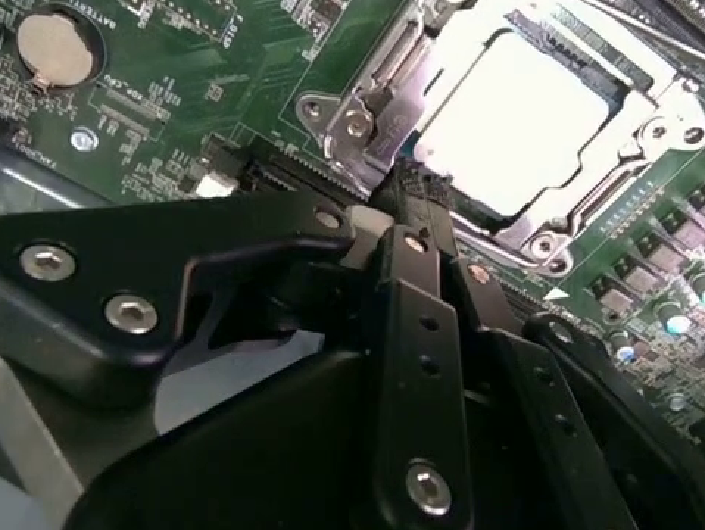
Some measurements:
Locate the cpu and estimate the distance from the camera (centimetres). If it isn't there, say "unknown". x=527, y=119, 15 centimeters
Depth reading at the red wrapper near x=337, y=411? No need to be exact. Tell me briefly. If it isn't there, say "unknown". unknown
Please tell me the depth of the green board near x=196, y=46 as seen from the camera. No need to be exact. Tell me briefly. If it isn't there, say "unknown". Estimated at 16 centimeters.
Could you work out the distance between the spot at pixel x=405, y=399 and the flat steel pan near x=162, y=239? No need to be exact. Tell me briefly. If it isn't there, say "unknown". unknown
